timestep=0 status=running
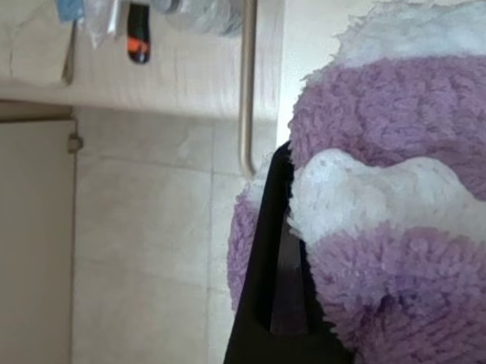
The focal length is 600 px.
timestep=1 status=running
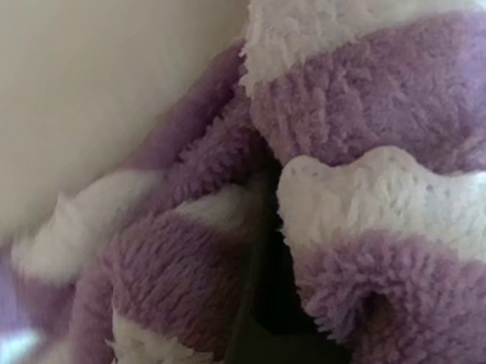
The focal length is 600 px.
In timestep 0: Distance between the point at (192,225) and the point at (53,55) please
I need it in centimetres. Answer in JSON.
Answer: {"estimate_cm": 58.8}
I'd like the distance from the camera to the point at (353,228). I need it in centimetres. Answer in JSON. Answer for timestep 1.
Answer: {"estimate_cm": 8.1}
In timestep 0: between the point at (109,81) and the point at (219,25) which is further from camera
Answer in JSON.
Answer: {"estimate": "point at (109,81)"}
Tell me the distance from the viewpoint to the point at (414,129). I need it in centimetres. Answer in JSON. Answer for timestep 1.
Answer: {"estimate_cm": 9.1}
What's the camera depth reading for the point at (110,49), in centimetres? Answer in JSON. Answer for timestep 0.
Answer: {"estimate_cm": 111.0}
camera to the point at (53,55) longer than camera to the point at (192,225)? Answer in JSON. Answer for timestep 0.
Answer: {"estimate": false}
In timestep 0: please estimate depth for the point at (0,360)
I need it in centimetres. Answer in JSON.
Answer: {"estimate_cm": 154.7}
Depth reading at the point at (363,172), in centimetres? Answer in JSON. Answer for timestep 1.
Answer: {"estimate_cm": 8.6}
